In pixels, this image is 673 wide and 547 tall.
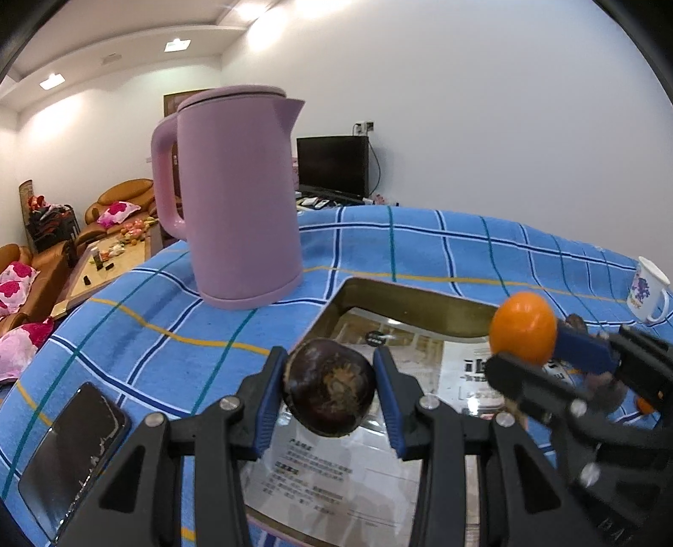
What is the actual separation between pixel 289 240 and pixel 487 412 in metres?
0.249

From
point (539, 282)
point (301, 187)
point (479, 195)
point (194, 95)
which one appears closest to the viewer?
point (194, 95)

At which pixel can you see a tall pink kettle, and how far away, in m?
(235, 193), 0.219 m

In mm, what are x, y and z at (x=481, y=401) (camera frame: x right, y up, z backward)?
(109, -94, -155)

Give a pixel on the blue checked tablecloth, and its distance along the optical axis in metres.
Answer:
(422, 240), 0.347 metres

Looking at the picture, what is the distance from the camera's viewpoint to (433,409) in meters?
0.071

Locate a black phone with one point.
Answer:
(70, 460)

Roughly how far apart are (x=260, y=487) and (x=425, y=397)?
11.1 cm

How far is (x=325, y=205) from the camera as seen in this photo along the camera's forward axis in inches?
72.89

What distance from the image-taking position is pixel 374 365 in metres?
0.110

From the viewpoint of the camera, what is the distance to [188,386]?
0.547ft

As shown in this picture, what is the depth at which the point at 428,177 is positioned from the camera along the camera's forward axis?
146.6cm

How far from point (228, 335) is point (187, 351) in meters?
0.043

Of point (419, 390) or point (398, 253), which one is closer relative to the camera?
point (419, 390)

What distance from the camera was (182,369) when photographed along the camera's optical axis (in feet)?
0.595

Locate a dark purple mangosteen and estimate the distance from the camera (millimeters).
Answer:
(328, 392), 91 millimeters

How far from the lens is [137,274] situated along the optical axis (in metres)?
0.267

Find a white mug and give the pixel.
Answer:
(650, 288)

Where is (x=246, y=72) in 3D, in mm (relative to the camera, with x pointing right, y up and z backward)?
(-1131, 2628, -2475)

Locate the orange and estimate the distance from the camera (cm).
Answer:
[524, 327], 8.4 cm

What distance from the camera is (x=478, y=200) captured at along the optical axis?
1287 millimetres

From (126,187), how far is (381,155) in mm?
3280

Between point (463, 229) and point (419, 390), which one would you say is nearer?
point (419, 390)
